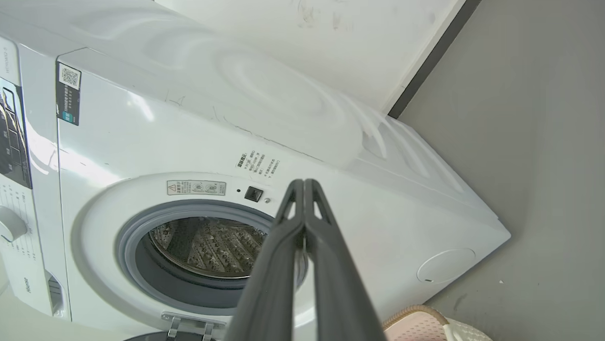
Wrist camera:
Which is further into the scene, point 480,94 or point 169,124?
It would be point 480,94.
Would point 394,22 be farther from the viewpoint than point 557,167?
Yes.
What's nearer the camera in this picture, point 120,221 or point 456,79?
Point 120,221 is in front.
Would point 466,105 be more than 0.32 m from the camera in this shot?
Yes.
